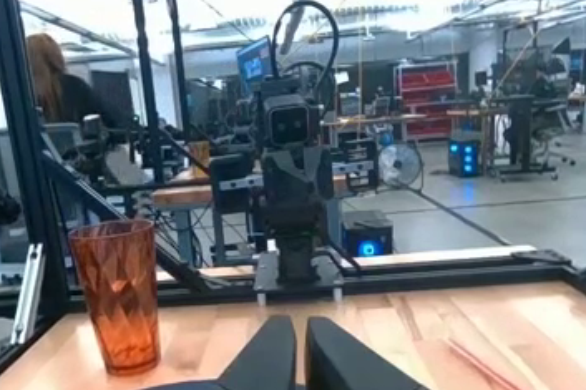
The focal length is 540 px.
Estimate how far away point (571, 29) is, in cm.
495.2
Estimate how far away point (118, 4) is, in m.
4.581
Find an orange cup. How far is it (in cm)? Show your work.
Position in the image: (118, 294)
Opposite edges: (108, 221), (147, 370)
Size in the image = sqrt((147 - 108)^2 + (370 - 221)^2) = 154 px
Real size ≈ 17.4 cm
Distance from the camera = focal length * real size / size in the image = 540 * 17.4 / 154 = 61.0 cm
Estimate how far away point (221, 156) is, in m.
0.596
